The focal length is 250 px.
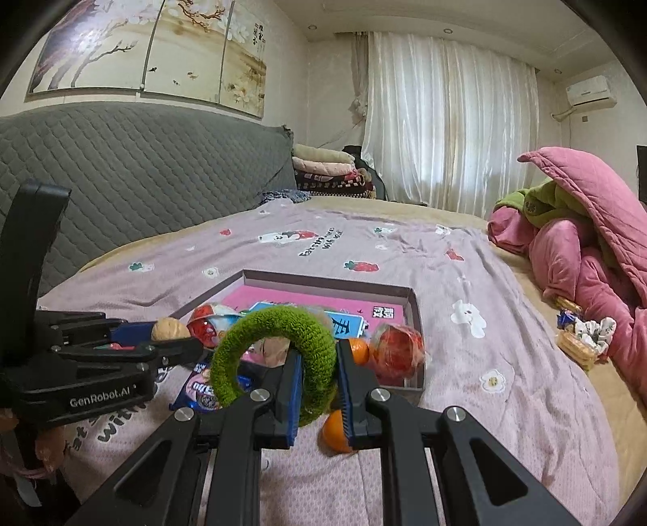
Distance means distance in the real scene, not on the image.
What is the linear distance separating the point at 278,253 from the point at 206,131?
866 millimetres

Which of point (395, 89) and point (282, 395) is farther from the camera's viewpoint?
point (395, 89)

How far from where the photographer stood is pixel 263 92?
157.7cm

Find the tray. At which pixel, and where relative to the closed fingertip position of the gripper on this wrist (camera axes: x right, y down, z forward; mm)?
(417, 320), offset (120, 10, 166)

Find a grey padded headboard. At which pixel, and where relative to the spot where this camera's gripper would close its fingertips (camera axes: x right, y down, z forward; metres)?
[142,174], offset (-0.647, -0.427, 0.529)

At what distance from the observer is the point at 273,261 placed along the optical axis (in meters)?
0.554

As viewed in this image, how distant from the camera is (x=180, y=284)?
42.1 cm

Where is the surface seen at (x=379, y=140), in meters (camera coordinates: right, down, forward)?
(0.640, -1.578, 2.378)

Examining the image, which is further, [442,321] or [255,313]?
[442,321]

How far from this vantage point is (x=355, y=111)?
7.702 feet

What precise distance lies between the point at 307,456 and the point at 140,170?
968mm

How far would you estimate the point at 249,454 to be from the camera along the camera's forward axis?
0.050 metres

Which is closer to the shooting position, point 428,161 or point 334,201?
point 334,201

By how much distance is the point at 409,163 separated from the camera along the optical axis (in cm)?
240.2

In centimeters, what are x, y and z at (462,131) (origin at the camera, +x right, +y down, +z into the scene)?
(155.6, -166.5, 202.9)

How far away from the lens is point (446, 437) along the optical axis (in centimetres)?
5.5

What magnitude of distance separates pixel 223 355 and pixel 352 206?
131.5 cm

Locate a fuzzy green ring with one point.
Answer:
(275, 348)

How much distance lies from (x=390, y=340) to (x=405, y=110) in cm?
289.7

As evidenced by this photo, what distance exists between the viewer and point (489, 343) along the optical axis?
28.2 cm
